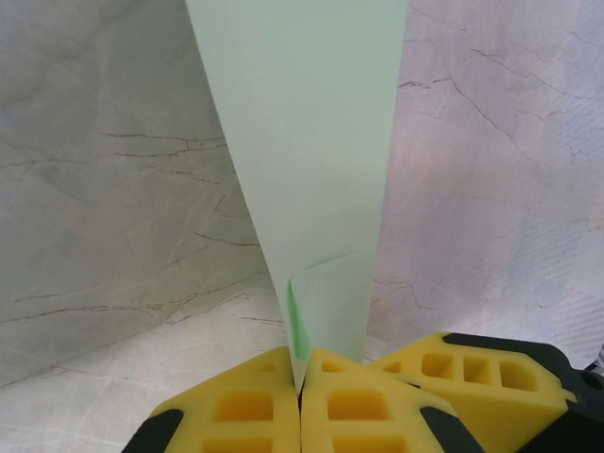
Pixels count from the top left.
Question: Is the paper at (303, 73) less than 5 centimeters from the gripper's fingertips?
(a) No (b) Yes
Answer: a

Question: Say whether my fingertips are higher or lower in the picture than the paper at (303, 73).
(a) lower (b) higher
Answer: a

